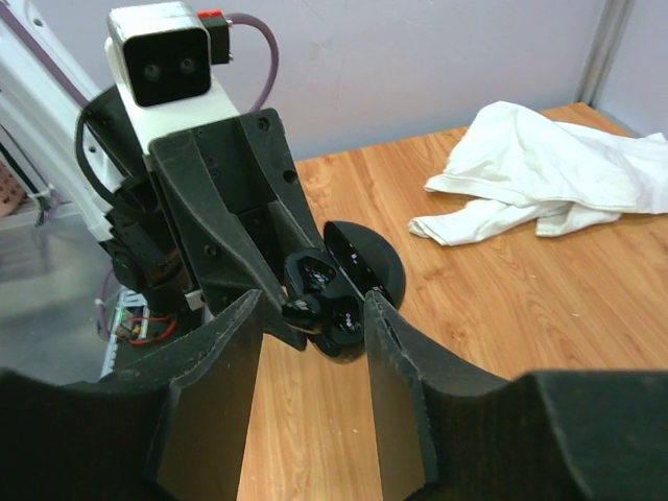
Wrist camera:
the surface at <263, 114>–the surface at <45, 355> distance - 46.5cm.
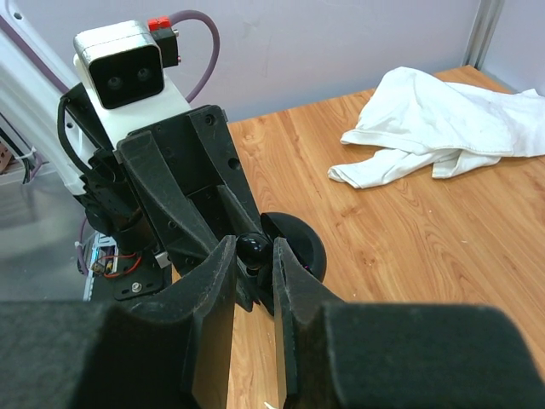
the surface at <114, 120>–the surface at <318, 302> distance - 18.3cm.
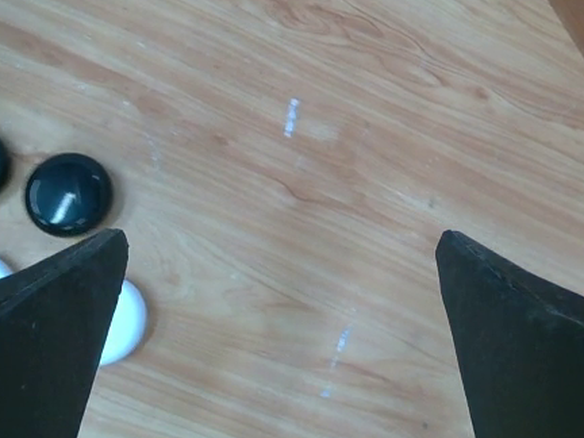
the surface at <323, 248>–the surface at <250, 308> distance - 5.8cm.
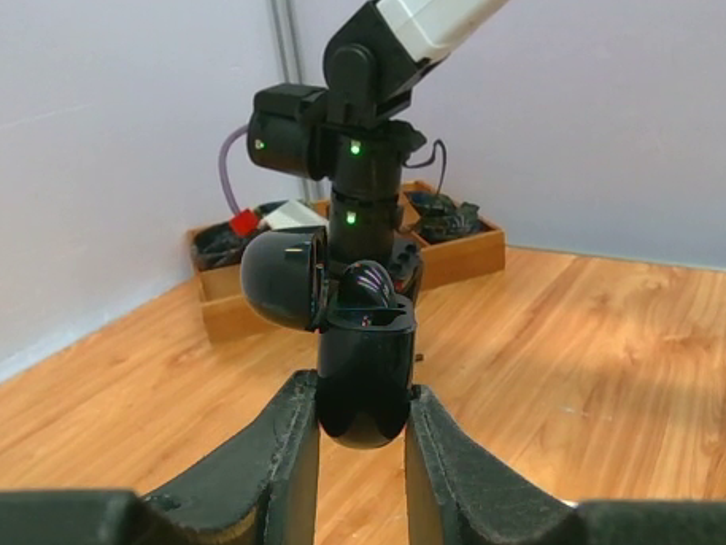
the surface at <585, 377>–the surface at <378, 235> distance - 21.2cm.
